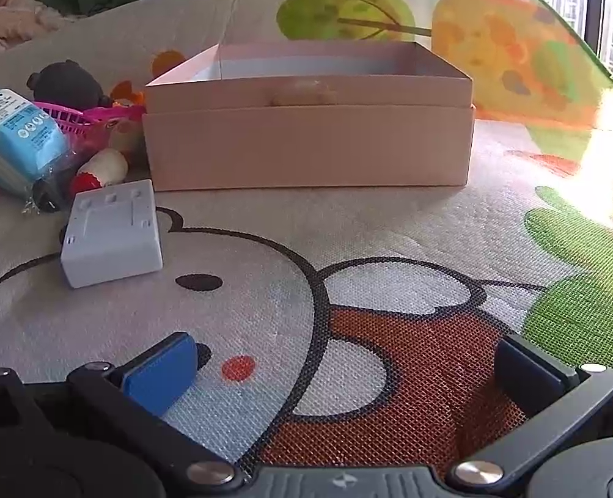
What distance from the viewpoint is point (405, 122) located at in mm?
251

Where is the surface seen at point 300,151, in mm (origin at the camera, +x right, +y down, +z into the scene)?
(-4, -57, 263)

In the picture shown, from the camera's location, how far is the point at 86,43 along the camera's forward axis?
1.577ft

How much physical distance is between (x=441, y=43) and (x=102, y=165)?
0.411 metres

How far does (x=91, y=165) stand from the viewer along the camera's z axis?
0.871ft

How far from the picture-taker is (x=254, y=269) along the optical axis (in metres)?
0.207

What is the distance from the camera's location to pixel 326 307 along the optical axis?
0.598 ft

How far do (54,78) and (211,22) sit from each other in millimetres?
201

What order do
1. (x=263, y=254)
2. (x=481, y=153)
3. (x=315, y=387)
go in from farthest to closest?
(x=481, y=153), (x=263, y=254), (x=315, y=387)

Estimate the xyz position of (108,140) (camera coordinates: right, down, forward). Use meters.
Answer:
(-0.141, -0.075, 0.295)

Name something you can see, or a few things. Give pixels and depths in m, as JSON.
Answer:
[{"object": "open pink box", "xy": [308, 137], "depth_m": 0.259}]

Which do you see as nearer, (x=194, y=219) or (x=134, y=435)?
(x=134, y=435)

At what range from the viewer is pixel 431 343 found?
160mm

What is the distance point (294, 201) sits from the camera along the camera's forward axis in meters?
0.264

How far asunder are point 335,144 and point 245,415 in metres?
0.171

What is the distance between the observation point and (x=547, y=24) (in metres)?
0.503

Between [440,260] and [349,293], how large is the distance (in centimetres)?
5.0

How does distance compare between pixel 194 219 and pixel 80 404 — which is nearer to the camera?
pixel 80 404
